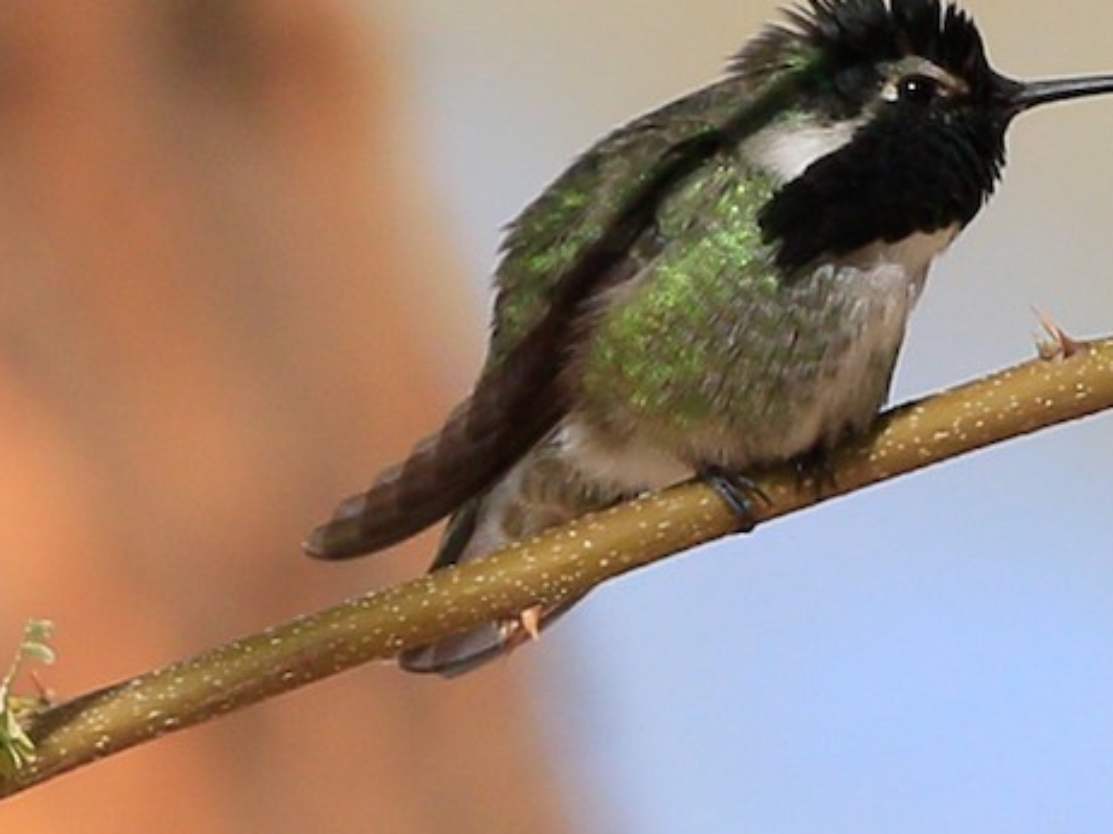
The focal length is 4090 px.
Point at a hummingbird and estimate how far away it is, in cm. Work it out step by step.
Position in the image: (714, 280)
Opposite edges: (324, 558), (981, 47)
Span in the image = sqrt((981 - 324)^2 + (558 - 47)^2) = 832 px
Real span: about 5.9 cm
Depth = focal length * real span / span in the image = 4090 * 5.9 / 832 = 29.0 cm
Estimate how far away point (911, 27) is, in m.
0.29
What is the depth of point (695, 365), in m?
0.29
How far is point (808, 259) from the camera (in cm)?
28.7
